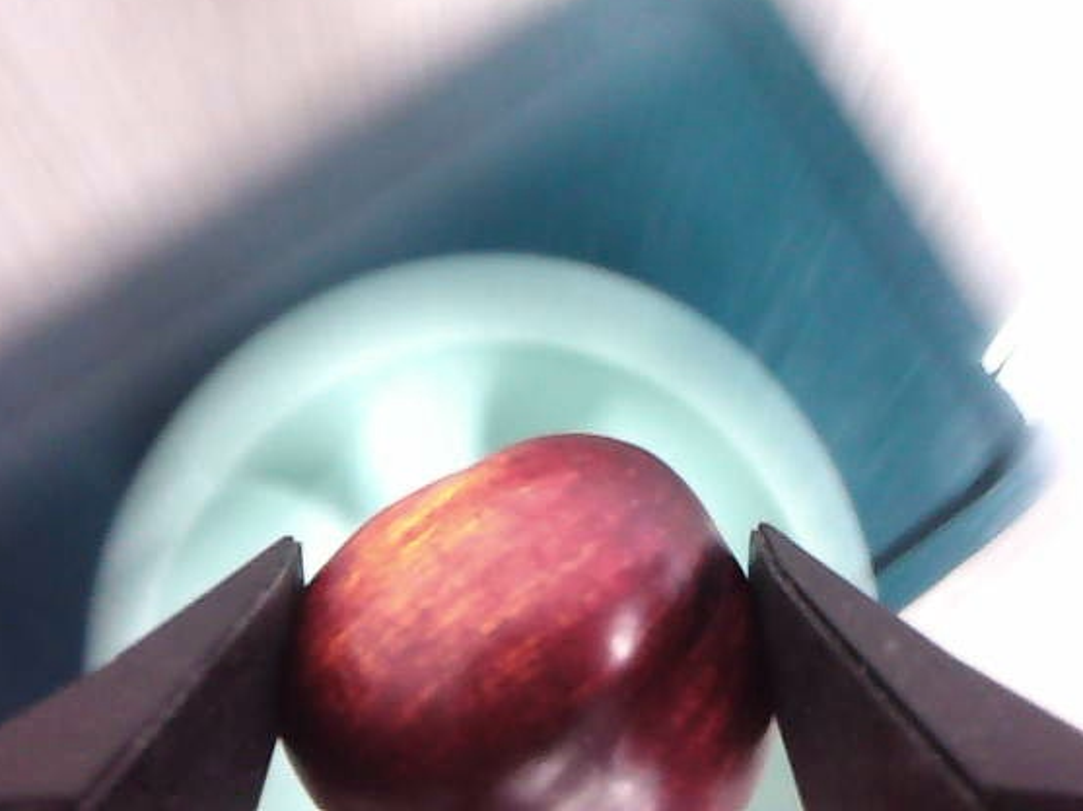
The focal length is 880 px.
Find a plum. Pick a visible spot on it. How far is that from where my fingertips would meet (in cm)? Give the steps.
Where the fingertips would meet: at (537, 557), depth ≈ 12.3 cm
Plum: at (533, 625), depth ≈ 9.4 cm
Ahead = object depth − fingertip depth = 9.4 − 12.3 = -2.9 cm
Right of the fingertips ≈ -0.1 cm
Down from the fingertips ≈ 0.0 cm
Distance = √(ahead² + right² + down²) = √((-2.9)² + (-0.1)² + 0.0²) = 2.9 cm
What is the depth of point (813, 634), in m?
0.10
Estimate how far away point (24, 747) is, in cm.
7.4
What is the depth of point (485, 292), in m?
0.20
